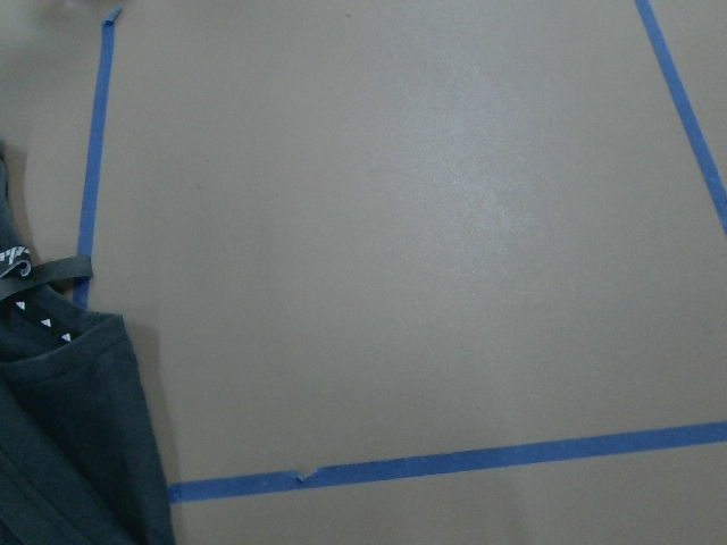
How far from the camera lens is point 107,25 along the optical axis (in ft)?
1.335

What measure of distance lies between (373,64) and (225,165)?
0.129 metres

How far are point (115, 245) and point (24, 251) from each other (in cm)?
5.3

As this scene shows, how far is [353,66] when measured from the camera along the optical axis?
378 millimetres

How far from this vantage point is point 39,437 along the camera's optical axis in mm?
291

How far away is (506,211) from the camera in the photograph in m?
0.328

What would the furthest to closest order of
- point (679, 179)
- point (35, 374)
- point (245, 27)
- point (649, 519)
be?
point (245, 27), point (679, 179), point (35, 374), point (649, 519)

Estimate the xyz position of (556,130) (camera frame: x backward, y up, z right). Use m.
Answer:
(-0.348, 0.093, 0.127)

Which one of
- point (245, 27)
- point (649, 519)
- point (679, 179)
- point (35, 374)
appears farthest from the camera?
point (245, 27)

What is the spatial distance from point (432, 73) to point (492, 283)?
0.162 meters

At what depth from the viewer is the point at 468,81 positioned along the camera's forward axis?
0.368 meters

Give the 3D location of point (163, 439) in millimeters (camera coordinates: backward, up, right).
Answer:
(-289, -93, -111)

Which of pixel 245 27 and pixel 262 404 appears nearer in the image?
pixel 262 404

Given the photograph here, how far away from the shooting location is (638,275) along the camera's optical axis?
0.308 metres

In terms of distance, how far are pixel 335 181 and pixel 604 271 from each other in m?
0.175

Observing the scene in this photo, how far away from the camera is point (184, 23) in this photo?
40.3 cm

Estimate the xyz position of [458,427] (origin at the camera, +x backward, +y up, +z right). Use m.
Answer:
(-0.282, -0.084, 0.050)

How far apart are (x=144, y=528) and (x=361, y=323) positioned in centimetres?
15.5

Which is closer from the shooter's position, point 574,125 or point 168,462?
point 168,462

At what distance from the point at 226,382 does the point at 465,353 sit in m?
0.136

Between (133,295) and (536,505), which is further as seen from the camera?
(133,295)

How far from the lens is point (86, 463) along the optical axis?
28.3 cm

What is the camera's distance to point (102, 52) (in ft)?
1.305
